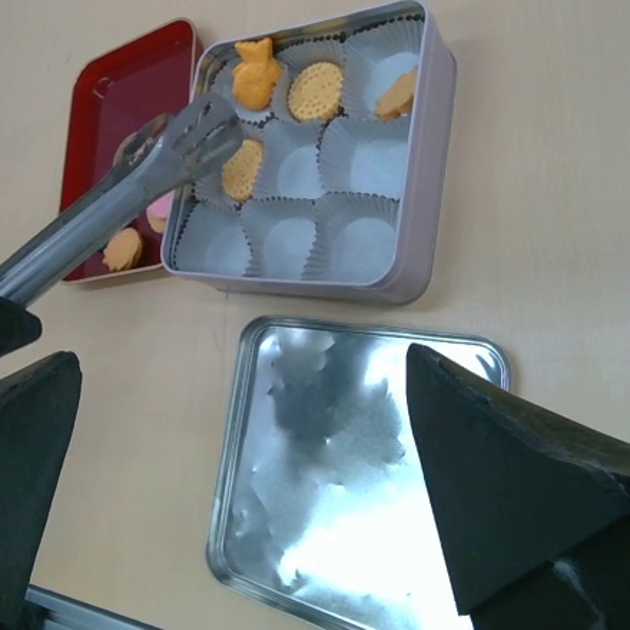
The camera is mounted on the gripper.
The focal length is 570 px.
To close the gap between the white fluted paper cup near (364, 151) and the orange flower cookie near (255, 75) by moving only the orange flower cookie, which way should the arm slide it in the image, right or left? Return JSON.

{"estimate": "right"}

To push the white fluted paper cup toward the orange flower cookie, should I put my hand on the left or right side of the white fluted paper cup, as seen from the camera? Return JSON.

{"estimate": "right"}

